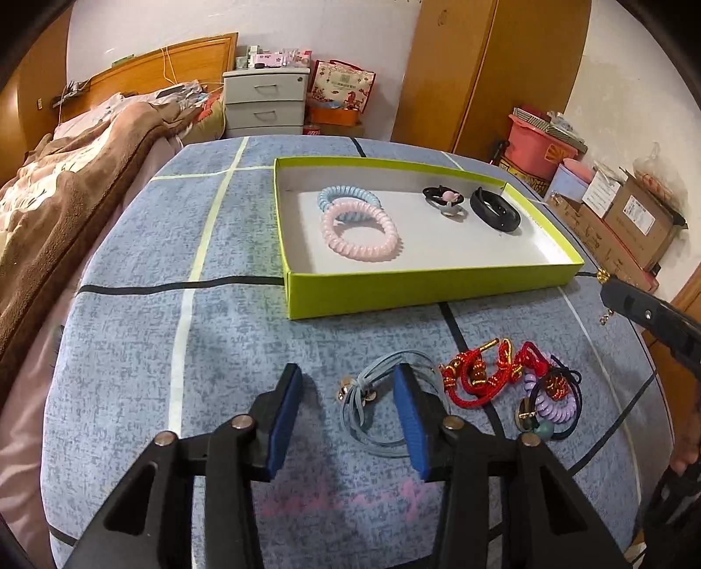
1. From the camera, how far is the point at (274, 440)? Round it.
7 centimeters
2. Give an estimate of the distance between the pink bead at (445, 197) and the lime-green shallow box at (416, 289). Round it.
15 centimeters
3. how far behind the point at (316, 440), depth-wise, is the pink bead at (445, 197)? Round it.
14 centimeters
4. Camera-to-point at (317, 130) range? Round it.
126 centimeters
